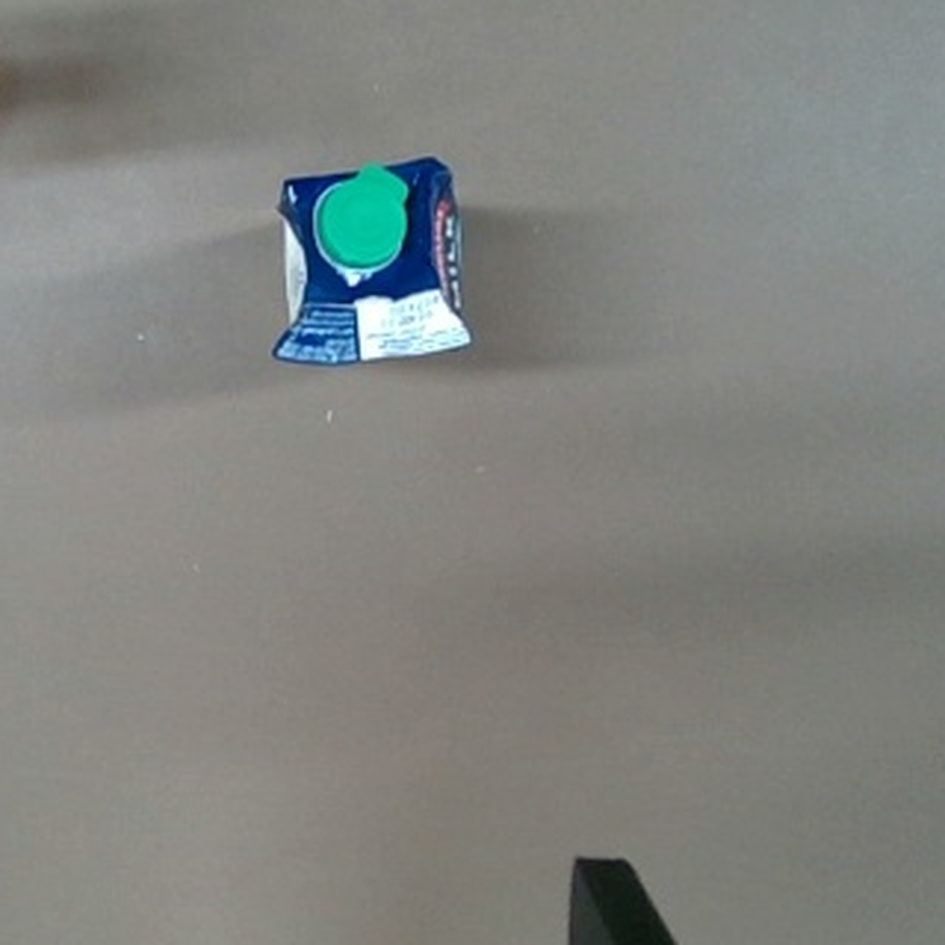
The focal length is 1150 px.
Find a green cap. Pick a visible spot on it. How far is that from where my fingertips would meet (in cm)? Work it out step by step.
Where the fingertips would meet: pixel (232, 926), depth ≈ 16.4 cm
Green cap: pixel (364, 208), depth ≈ 40.1 cm
Forward = object depth − fingertip depth = 40.1 − 16.4 = 23.7 cm
Right of the fingertips ≈ 3.1 cm
Down from the fingertips ≈ -16.2 cm
Straight-line distance = √(forward² + right² + down²) = √(23.7² + 3.1² + (-16.2)²) = 28.9 cm
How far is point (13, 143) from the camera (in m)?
0.592
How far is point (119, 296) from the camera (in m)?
0.603
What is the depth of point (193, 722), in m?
0.640
